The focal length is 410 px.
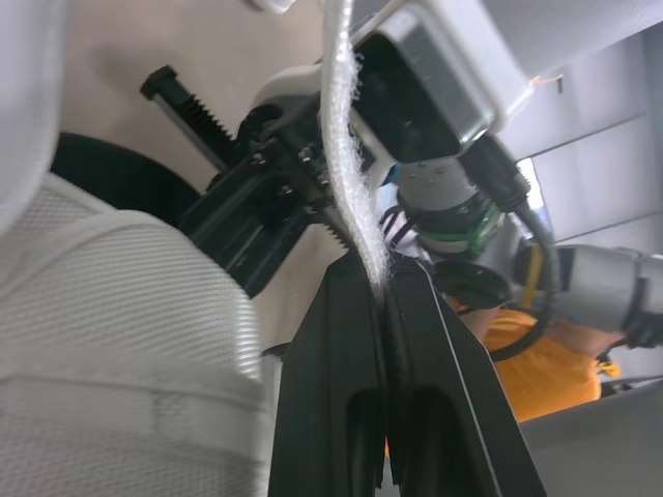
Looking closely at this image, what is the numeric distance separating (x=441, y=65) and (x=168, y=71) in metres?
0.107

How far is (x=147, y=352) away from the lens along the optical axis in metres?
0.087

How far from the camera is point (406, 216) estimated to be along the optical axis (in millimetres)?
293

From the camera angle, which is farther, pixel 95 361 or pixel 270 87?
pixel 270 87

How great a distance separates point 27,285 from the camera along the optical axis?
8.6 centimetres

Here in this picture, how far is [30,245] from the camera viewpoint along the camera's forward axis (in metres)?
0.091

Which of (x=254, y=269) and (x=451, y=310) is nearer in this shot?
(x=451, y=310)

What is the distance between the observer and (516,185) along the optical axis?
0.472 feet

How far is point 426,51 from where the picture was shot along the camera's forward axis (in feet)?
0.345

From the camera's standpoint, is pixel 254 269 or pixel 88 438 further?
pixel 254 269

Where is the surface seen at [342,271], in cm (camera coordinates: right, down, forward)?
(0.2, 0.5, 7.6)

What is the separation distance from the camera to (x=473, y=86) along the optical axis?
0.111 metres

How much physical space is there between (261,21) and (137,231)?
27.5 cm

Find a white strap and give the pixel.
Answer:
[350,197]

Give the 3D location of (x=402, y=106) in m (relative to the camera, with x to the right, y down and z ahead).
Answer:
(0.020, -0.040, 0.118)

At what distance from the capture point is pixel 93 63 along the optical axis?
6.12 inches

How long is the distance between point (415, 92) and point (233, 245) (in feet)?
0.231

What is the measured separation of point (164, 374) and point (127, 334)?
0.012 metres
